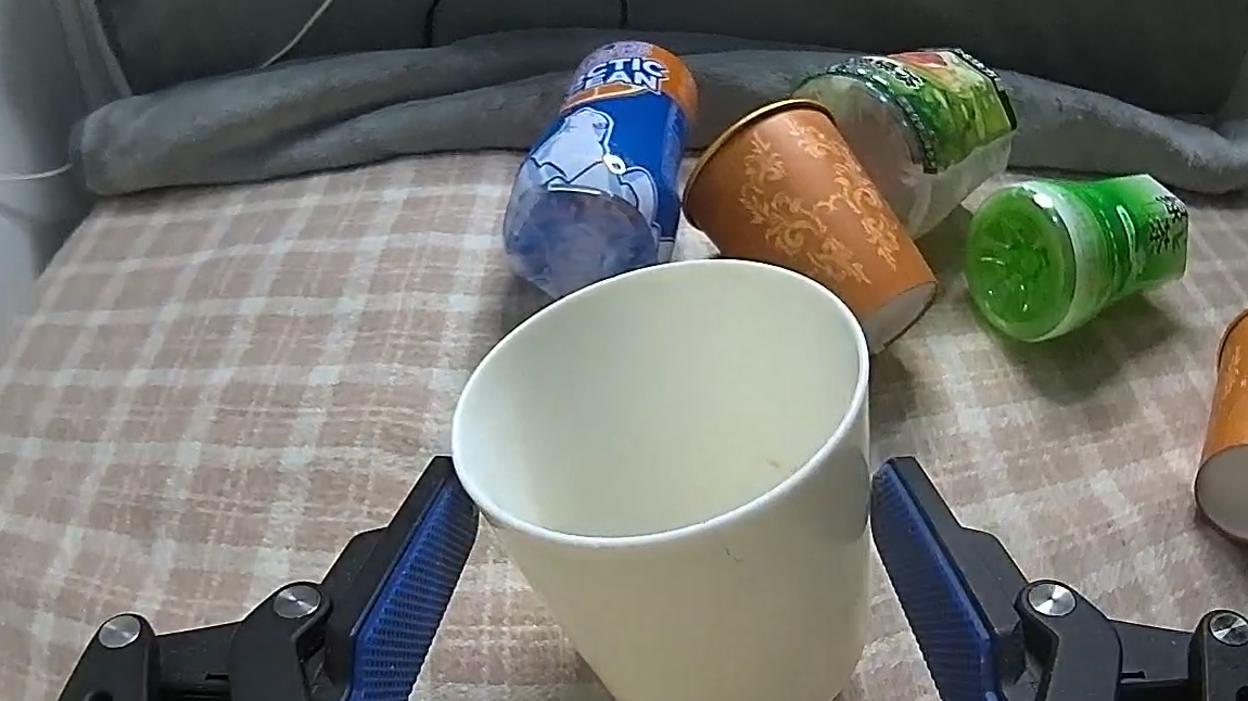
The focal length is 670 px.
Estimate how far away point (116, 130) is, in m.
0.277
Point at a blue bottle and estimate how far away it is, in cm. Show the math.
Position in the image: (602, 173)
Opposite edges: (527, 155), (680, 187)
Size in pixels = sqrt((680 - 527)^2 + (187 - 155)^2) = 156 px
Real size ≈ 5.7 cm
Depth = focal length * real size / size in pixels = 670 * 5.7 / 156 = 24.5 cm
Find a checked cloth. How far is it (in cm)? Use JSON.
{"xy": [201, 352], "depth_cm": 22.6}
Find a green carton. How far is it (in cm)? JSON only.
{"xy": [928, 124], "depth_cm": 24.6}
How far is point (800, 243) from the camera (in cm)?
22.3
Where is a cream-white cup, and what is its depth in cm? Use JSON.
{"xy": [689, 493], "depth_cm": 15.4}
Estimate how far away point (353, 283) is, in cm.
26.2
